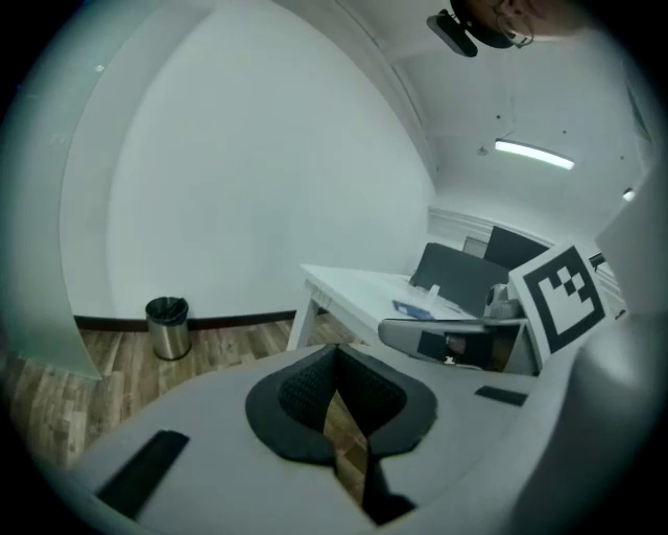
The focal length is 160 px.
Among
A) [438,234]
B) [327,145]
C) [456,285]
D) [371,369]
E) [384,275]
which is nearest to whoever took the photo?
[371,369]

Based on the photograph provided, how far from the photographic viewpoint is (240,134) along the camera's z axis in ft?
2.195

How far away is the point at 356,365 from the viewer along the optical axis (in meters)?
0.082

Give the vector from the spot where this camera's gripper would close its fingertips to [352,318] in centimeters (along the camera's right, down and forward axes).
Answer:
(3.3, 7.1, 25.3)

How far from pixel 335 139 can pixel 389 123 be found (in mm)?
952

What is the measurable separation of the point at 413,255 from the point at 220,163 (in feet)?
10.937

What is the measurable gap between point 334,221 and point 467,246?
3280mm

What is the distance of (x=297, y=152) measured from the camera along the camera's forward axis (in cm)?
94.5

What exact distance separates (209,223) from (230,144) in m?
0.468

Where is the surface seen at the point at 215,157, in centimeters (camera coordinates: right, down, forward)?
(-66.0, -60.2, 63.9)

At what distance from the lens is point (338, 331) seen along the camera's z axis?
1.522 meters

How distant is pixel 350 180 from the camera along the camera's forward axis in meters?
1.346

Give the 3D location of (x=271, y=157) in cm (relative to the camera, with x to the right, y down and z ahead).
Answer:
(-40.5, -69.8, 85.1)

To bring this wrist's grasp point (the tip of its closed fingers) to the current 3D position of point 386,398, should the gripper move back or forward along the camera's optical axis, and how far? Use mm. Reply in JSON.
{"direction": "back", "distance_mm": 54}

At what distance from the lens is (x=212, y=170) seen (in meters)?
0.660

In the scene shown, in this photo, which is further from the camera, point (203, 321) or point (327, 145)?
point (327, 145)

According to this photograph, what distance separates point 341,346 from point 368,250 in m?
1.874

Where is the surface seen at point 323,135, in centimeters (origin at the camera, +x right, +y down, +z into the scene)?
(-9.3, -100.9, 100.6)

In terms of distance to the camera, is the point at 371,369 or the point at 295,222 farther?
the point at 295,222

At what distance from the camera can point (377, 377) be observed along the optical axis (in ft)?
0.209

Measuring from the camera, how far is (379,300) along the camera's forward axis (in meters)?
0.425

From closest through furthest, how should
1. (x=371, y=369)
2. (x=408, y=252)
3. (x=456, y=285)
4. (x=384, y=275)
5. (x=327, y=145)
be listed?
(x=371, y=369)
(x=456, y=285)
(x=384, y=275)
(x=327, y=145)
(x=408, y=252)

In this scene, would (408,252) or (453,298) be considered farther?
(408,252)

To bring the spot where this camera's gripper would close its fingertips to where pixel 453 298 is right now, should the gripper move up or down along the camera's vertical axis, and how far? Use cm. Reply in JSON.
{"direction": "down", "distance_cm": 10.0}

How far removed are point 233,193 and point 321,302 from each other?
84.9 centimetres

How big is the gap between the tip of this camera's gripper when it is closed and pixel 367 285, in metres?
0.434

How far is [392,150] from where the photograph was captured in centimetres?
161.4
